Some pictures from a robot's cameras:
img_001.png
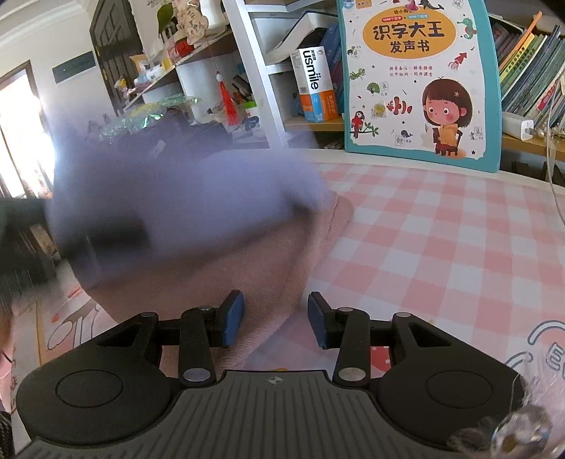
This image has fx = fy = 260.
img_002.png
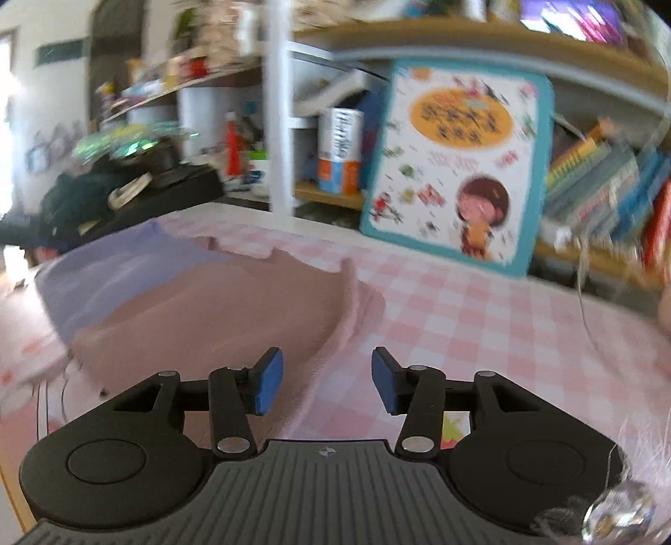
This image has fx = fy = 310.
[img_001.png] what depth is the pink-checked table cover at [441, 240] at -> about 184 mm
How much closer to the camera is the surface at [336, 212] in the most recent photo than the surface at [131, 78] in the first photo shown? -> 927 mm
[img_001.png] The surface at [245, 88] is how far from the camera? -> about 733 mm
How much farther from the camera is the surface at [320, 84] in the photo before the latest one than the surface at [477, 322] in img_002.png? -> 154 mm
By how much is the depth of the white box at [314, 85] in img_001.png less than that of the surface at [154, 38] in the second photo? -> 580 mm
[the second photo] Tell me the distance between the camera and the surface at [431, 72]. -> about 368 mm
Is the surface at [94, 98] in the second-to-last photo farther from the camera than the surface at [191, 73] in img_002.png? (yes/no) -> yes
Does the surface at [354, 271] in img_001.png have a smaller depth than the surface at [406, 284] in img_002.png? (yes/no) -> yes
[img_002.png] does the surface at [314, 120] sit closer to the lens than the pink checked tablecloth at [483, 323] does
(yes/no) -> no
